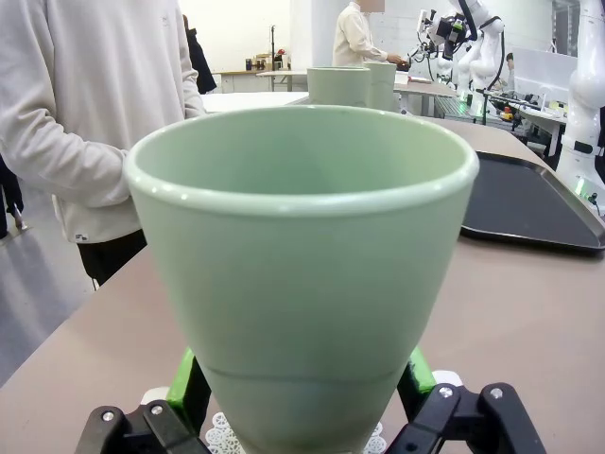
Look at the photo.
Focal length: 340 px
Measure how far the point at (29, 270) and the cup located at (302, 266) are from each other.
Approximately 93.1 in
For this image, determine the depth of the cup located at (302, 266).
Approximately 2.3 in
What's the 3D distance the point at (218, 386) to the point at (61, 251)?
Approximately 92.9 in
